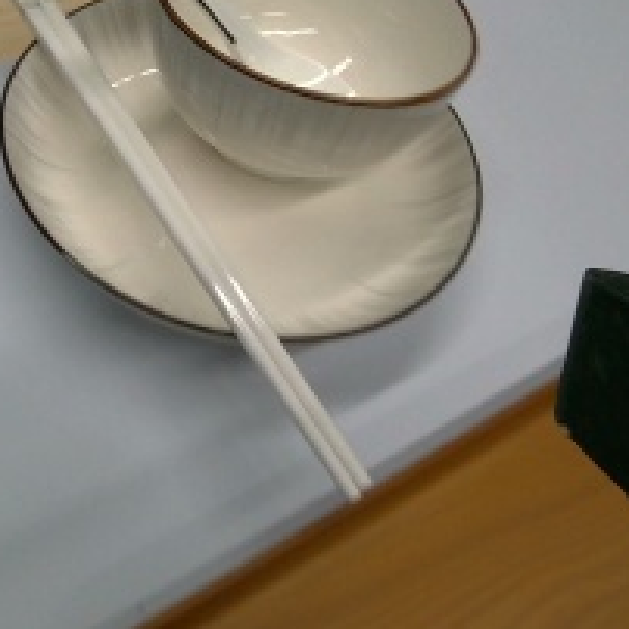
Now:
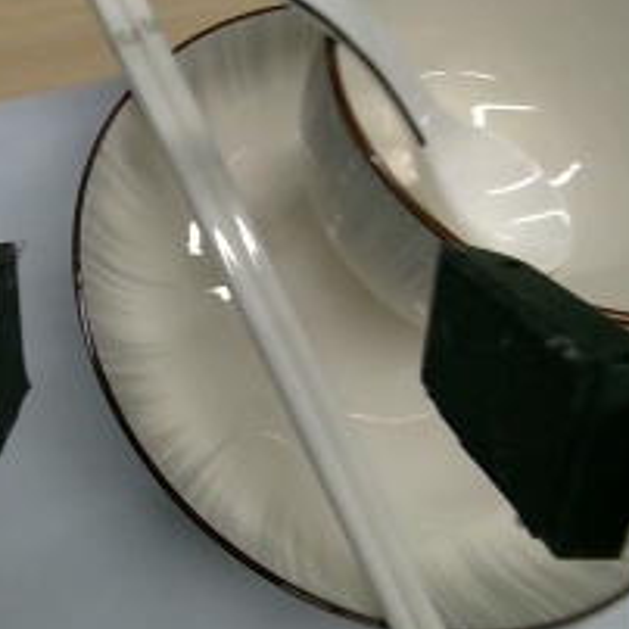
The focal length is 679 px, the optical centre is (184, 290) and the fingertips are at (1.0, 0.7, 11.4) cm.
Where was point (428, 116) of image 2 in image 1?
[238, 31]
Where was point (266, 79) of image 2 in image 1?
[138, 38]
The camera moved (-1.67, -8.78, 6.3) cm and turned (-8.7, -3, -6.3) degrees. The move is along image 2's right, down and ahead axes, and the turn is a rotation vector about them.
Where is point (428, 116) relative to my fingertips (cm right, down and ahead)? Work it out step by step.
Match in image 1: (238, 31)
Lens distortion: small
With the camera's turn undone = (238, 31) rotated by (8.7, 3, 6.3) degrees = (316, -87)
Disparity in y = -87 − 116 = -203 px
Pixels from centre = -87 − 290 = -377 px
Depth = (focal length × move down − pixels from centre × move ahead) / disparity = (679 × (-8.78) − (-377) × 6.3) / (-203) = (-5961.62 − (-2375.1)) / (-203) = -3586.52 / (-203) = 17.7 cm
Right of the camera = (x − centre x) × depth / focal length = (428 − 184) × 17.7 / 679 = 6.4 cm
Down from the camera = (y − centre y) × depth / focal length = (116 − 290) × 17.7 / 679 = -4.5 cm
Offset = (right, down, depth) − fingertips = (6.4, -4.5, 17.7) − (1.0, 0.7, 11.4) = (5.4, -5.2, 6.3) cm
Would closing now pinch that exact spot? no
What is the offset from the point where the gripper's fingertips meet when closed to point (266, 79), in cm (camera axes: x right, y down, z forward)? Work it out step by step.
Match in image 1: (138, 38)
Lens distortion: small
With the camera's turn undone = (138, 38) rotated by (8.7, 3, 6.3) degrees = (207, -89)
Disparity in y = -89 − 79 = -168 px
Pixels from centre = -89 − 290 = -379 px
Depth = (focal length × move down − pixels from centre × move ahead) / disparity = (679 × (-8.78) − (-379) × 6.3) / (-168) = (-5961.62 − (-2387.7)) / (-168) = -3573.92 / (-168) = 21.3 cm
Right of the camera = (x − centre x) × depth / focal length = (266 − 184) × 21.3 / 679 = 2.6 cm
Down from the camera = (y − centre y) × depth / focal length = (79 − 290) × 21.3 / 679 = -6.6 cm
Offset = (right, down, depth) − fingertips = (2.6, -6.6, 21.3) − (1.0, 0.7, 11.4) = (1.6, -7.3, 9.9) cm
Would closing now pinch that exact spot? no
